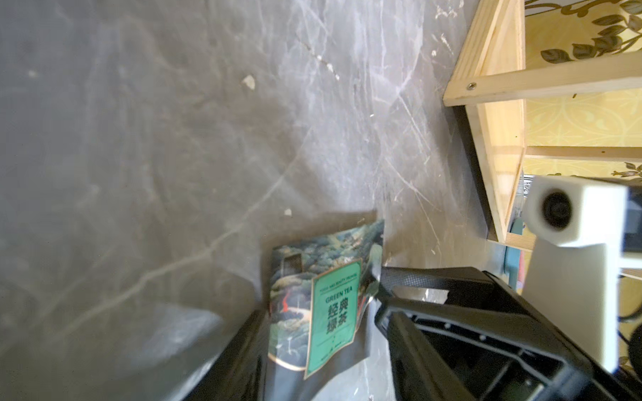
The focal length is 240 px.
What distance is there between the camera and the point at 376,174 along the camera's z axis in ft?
0.48

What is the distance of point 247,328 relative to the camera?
86 millimetres

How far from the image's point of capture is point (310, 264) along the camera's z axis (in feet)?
0.38

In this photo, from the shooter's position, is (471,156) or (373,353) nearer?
(373,353)

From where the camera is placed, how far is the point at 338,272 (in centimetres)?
12.7

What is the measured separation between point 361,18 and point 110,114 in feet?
0.37

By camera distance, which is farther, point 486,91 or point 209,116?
point 486,91

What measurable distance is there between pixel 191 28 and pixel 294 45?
0.04m

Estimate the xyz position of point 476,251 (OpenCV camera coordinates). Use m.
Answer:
(0.233, 0.070, 0.355)

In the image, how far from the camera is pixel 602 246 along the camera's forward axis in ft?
0.39

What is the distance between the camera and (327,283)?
0.12 metres

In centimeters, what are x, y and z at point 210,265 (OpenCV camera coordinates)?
(-3.9, 2.1, 8.6)

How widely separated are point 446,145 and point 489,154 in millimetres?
53

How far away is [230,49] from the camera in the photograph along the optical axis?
0.08 meters

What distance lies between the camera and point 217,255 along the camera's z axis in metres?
0.09

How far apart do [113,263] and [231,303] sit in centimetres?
4.1

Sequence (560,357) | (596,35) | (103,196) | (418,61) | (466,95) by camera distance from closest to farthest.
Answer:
1. (103,196)
2. (560,357)
3. (418,61)
4. (466,95)
5. (596,35)

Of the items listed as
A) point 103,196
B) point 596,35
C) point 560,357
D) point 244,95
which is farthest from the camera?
point 596,35

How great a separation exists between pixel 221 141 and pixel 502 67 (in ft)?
0.96

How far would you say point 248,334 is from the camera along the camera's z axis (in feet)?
0.27

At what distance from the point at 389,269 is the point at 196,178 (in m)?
0.13

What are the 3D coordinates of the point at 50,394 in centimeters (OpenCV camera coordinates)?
(-6.9, 4.6, 6.4)

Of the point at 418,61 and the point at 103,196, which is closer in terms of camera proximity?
the point at 103,196
